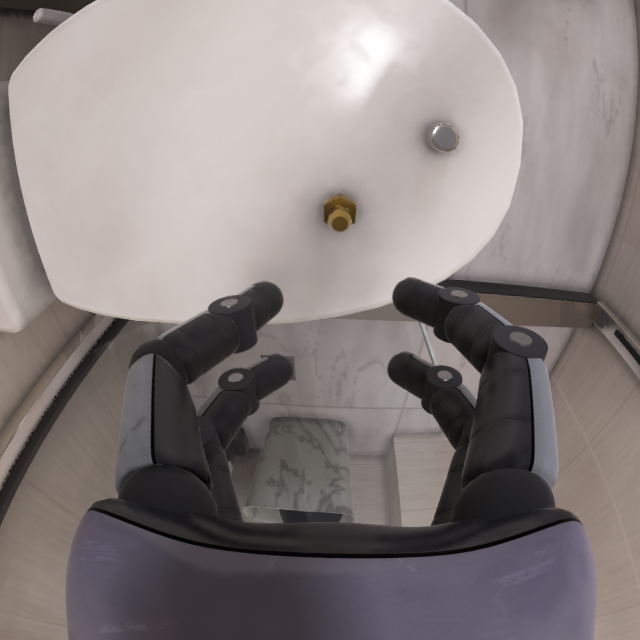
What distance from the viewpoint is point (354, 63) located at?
174 millimetres

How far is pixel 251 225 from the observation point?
0.850 ft

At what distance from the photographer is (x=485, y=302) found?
73.0 centimetres

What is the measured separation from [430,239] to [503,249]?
613 millimetres

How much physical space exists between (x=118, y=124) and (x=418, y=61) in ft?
0.868

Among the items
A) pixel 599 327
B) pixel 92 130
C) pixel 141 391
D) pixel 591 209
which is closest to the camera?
pixel 141 391

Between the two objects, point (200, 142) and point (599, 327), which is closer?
point (200, 142)

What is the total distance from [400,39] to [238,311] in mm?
237

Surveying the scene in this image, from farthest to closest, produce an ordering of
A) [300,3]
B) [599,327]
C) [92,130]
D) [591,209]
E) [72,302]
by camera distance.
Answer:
[599,327]
[591,209]
[72,302]
[92,130]
[300,3]

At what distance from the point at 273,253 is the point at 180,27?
0.231 metres

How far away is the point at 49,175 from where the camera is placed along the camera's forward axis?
22.0 cm

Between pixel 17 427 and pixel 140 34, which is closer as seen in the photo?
pixel 140 34

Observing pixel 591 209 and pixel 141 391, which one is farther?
pixel 591 209

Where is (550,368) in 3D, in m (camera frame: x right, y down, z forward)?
(0.905, 0.190, 0.955)

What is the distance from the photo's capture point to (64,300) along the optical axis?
0.319 meters

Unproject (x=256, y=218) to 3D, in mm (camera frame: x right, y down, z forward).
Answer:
(-56, -89, 255)

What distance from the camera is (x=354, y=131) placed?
0.208m

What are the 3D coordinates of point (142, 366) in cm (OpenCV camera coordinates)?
(-4.6, 1.2, 6.9)

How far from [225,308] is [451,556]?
9.5 cm

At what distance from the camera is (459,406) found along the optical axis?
103 mm

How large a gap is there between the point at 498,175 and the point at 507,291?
0.630 meters

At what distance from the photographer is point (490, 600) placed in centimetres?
1.9

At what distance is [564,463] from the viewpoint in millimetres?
782
